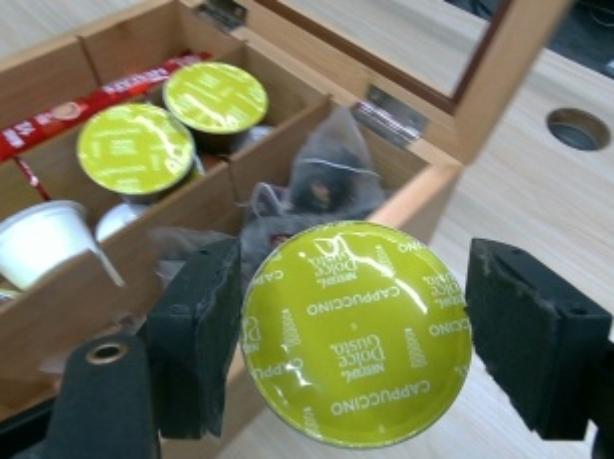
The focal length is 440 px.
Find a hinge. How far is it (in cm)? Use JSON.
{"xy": [384, 115], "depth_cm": 22.8}
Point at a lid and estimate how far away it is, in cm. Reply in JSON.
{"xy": [356, 339], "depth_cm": 8.0}
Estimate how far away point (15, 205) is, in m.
0.213
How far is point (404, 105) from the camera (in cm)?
22.1
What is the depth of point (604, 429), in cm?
6.4
